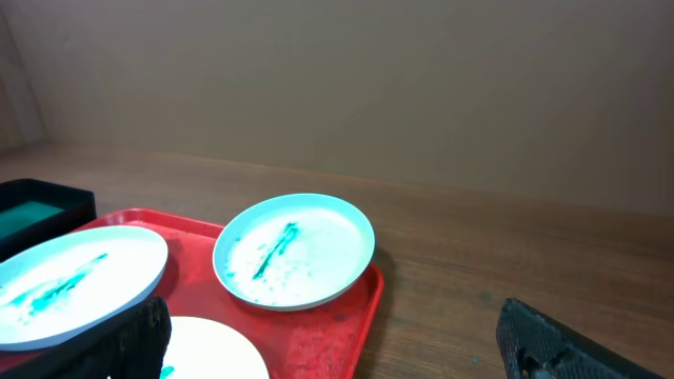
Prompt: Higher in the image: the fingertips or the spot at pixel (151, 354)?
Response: In the image, the fingertips appear higher than the spot at pixel (151, 354).

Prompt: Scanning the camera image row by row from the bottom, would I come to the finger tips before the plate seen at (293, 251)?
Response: Yes.

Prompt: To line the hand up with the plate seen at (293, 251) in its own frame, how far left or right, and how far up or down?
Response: It's 5.0 cm to the left and 16.3 cm down.

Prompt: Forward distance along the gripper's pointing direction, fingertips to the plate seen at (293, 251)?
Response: I'd say 26.3 cm.

